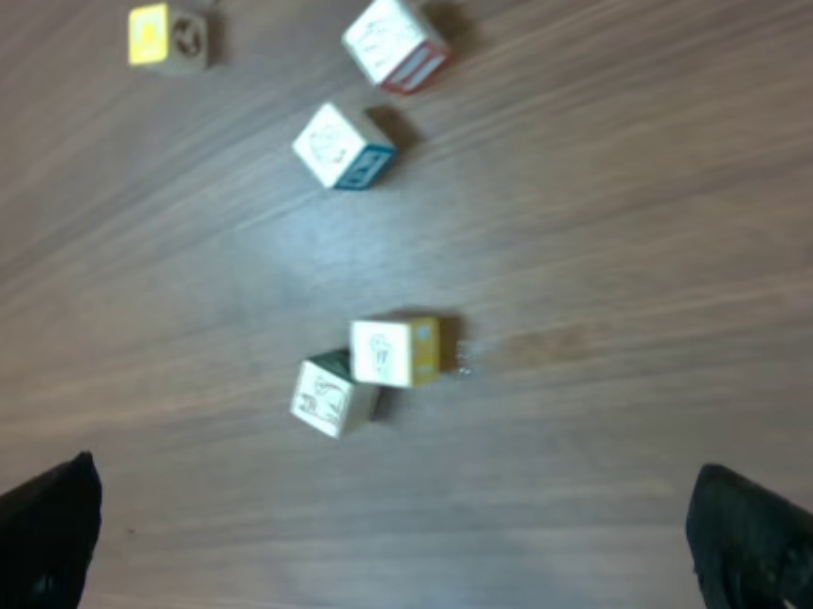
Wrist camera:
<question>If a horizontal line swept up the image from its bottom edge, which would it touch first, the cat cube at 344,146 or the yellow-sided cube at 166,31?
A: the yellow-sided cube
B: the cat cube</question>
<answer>B</answer>
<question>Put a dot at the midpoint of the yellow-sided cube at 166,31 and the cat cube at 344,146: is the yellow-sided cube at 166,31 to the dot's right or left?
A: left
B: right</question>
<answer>A</answer>
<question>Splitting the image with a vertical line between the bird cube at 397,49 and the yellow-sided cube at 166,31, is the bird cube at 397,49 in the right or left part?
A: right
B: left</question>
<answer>A</answer>
